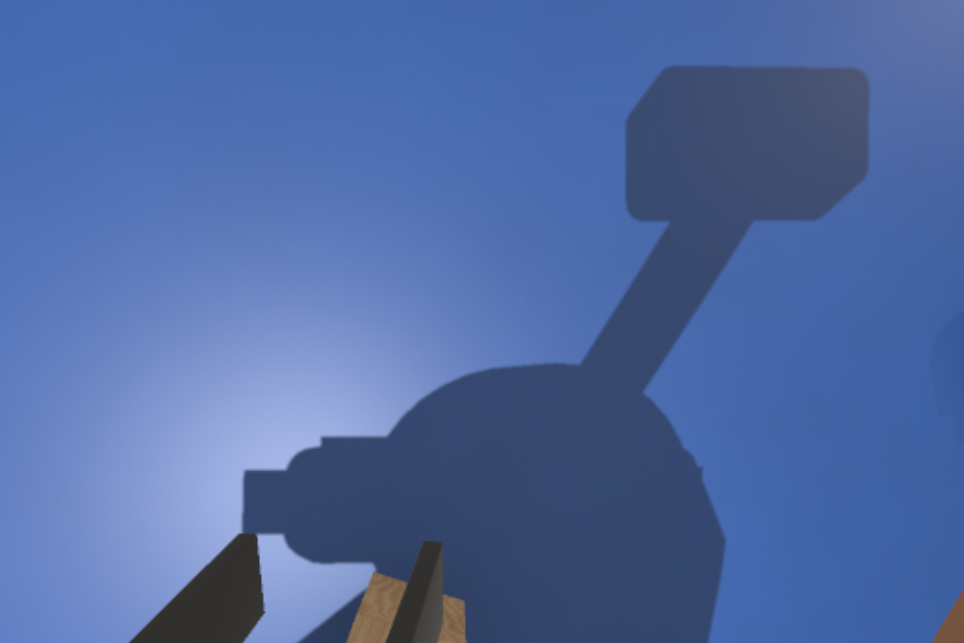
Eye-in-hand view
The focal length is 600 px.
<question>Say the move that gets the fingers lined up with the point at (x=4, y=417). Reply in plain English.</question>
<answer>103 mm to the left and 21 mm up, then it's aligned.</answer>
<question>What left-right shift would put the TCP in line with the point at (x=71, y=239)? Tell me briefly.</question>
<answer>From here, 85 mm to the left.</answer>
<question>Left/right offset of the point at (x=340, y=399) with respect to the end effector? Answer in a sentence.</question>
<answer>My estimate is 15 mm to the left.</answer>
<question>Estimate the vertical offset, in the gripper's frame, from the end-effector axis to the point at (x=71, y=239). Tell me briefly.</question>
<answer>Just 68 mm up.</answer>
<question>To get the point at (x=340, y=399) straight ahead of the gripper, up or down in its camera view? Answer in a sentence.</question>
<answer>Shift up, then it points at the point at (x=340, y=399).</answer>
